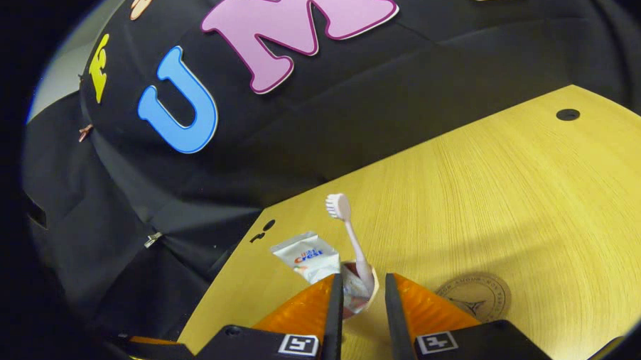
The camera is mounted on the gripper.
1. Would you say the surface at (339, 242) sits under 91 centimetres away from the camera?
Yep
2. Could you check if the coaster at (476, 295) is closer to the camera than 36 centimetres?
Yep
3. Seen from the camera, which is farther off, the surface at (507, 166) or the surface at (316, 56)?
The surface at (316, 56)
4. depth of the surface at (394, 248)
32 centimetres
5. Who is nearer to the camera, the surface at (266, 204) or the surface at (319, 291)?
The surface at (319, 291)
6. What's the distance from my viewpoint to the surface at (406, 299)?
10 centimetres
